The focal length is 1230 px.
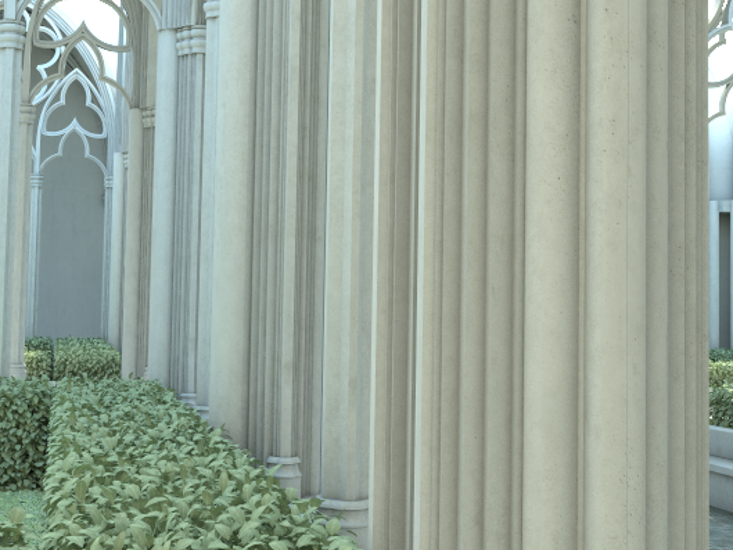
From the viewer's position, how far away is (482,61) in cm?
276

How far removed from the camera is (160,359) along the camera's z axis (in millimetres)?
10898

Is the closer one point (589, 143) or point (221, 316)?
point (589, 143)

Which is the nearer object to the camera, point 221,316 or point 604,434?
point 604,434

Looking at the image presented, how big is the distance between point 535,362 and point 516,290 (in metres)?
0.16

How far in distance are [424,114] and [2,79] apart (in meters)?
8.69

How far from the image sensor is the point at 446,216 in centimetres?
278

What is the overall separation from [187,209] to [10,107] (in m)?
1.81

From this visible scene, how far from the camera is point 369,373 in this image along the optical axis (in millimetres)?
5007

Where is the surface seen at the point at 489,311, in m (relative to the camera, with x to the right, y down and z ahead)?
(0.27, 0.08, 2.72)

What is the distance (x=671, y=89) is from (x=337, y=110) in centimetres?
232

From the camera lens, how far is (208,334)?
940 cm

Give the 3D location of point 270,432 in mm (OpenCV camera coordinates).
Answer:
(-494, 810, 6335)

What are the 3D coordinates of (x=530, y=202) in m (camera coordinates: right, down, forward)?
(0.35, -0.16, 2.69)

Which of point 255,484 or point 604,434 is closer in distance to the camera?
point 604,434

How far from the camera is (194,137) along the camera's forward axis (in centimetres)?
1082

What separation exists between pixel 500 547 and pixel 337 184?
2498 millimetres

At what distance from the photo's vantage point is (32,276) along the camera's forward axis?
76.5ft

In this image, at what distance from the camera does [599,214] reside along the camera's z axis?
2.60 metres

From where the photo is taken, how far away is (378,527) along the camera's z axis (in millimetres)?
3171

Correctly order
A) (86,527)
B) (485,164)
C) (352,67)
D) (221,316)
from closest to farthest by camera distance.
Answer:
(485,164)
(86,527)
(352,67)
(221,316)

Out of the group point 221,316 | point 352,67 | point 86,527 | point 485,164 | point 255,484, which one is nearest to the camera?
point 485,164

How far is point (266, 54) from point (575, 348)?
4108 millimetres
